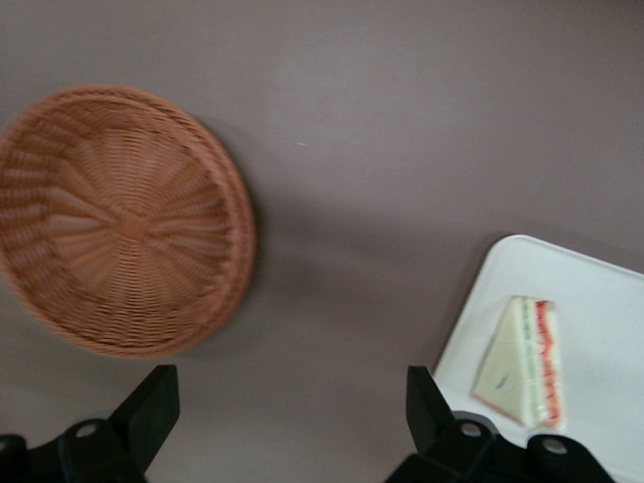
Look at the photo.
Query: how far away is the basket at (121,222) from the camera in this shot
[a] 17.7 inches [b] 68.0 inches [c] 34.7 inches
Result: a
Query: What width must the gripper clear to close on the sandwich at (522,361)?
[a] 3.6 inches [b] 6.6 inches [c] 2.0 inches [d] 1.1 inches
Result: a
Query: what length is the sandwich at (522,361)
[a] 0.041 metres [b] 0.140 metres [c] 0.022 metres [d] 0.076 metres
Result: b
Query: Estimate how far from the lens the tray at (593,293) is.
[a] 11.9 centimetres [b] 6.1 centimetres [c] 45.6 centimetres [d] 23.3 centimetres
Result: c
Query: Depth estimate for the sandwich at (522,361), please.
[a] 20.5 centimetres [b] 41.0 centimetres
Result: b
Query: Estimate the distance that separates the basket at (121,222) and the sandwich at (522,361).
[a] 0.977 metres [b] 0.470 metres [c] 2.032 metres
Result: b
